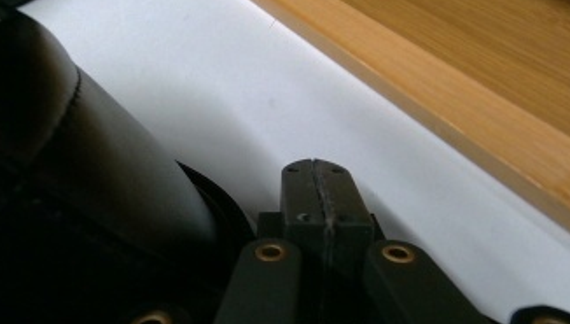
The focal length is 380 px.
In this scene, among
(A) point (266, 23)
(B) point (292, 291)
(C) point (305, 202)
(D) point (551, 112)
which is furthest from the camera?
(A) point (266, 23)

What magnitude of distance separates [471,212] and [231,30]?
0.421ft

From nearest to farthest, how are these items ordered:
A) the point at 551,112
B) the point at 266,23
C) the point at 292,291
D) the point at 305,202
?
the point at 292,291, the point at 305,202, the point at 551,112, the point at 266,23

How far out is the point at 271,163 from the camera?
0.138m

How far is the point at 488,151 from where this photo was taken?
114 millimetres

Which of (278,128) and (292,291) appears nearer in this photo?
(292,291)

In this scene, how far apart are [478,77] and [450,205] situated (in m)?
0.050

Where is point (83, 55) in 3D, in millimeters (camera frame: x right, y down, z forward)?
(-106, -56, 195)

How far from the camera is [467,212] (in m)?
0.116

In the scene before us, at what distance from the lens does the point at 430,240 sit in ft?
0.375

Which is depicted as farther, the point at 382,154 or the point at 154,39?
the point at 154,39

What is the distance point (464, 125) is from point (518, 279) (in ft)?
0.153

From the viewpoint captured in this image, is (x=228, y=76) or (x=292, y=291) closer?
(x=292, y=291)

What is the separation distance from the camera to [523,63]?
0.135m

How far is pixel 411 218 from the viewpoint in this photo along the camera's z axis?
119mm

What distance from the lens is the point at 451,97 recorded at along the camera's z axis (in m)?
0.126

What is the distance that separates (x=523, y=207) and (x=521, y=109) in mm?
30

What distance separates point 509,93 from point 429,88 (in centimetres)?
2.7

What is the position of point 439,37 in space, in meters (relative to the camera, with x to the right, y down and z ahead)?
(0.060, -0.048, 0.149)

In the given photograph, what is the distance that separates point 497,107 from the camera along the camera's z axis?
0.395 feet

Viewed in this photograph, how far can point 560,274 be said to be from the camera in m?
0.103

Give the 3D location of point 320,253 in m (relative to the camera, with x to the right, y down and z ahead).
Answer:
(0.007, 0.019, 0.078)

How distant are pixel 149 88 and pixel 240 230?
97mm
